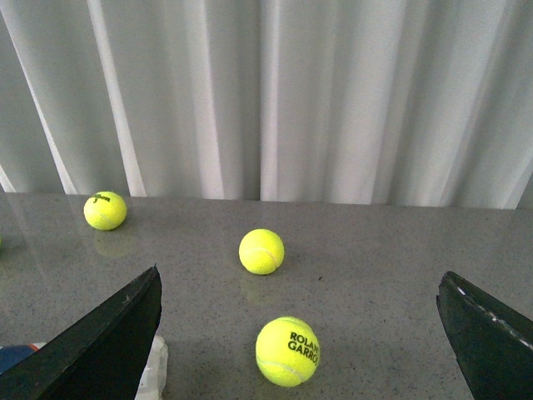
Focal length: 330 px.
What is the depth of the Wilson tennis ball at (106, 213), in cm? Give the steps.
Real size ≈ 6.7 cm
Edge pixels: (96, 193), (113, 227)
Size in the image = √((113 − 96)² + (227 − 193)²) = 38 px
Distance = focal length × real size ÷ size in the image = 330 × 6.7 ÷ 38 = 58.2 cm
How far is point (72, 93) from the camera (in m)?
0.623
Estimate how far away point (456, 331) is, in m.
0.090
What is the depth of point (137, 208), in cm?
68.8
